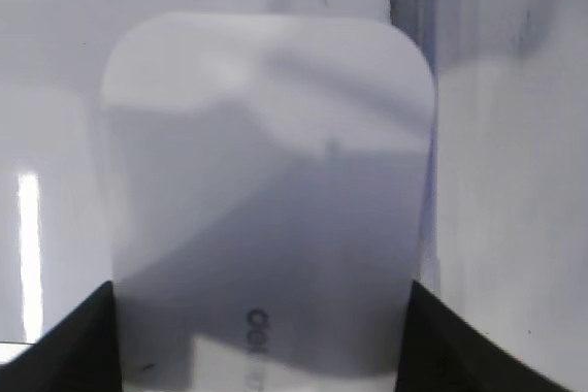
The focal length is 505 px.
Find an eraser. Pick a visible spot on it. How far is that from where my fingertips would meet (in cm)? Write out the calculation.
Where the fingertips would meet: pixel (256, 310), depth ≈ 12.1 cm
Eraser: pixel (264, 182), depth ≈ 9.6 cm
Ahead = object depth − fingertip depth = 9.6 − 12.1 = -2.5 cm
Right of the fingertips ≈ 0.2 cm
Down from the fingertips ≈ -3.0 cm
Distance = √(ahead² + right² + down²) = √((-2.5)² + 0.2² + (-3.0)²) = 3.9 cm
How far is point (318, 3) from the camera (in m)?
0.217
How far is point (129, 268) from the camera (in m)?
0.102
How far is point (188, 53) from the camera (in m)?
0.090
